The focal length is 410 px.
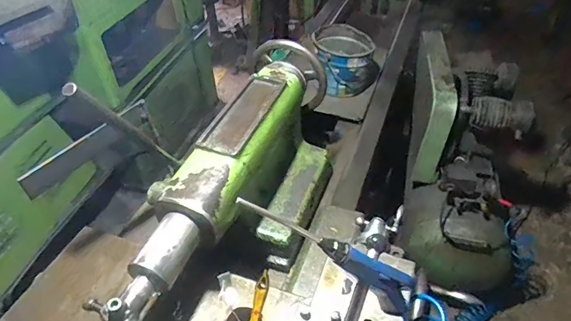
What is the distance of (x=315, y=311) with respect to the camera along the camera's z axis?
1.986ft

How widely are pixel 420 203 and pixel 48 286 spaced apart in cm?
121.4

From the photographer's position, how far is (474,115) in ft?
4.382

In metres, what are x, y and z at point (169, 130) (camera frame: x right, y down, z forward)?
(-0.635, -0.162, 2.233)

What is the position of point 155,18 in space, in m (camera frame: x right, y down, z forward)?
(-0.622, -0.680, 1.945)

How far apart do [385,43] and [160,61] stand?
1.135 m

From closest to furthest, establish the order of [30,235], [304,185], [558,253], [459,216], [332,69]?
[304,185] → [332,69] → [459,216] → [30,235] → [558,253]

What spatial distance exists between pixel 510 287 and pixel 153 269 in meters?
1.626

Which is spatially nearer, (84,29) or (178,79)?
(84,29)

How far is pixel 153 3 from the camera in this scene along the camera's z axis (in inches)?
74.26

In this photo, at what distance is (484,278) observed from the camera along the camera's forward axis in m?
1.410

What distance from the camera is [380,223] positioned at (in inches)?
29.02

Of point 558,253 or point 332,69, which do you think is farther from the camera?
point 558,253

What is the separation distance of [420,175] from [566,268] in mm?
901

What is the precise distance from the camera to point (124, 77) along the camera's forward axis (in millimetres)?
1886

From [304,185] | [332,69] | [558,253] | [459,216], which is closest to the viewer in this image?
[304,185]

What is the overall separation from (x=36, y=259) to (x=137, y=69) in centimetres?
91.5

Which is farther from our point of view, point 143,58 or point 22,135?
point 143,58

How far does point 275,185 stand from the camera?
0.890 meters

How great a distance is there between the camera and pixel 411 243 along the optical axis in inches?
53.93

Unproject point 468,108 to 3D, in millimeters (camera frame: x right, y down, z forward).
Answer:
(596, -170, 1324)

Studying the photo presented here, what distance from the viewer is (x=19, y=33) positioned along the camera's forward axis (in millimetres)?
1215

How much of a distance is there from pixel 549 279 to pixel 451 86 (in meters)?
1.000
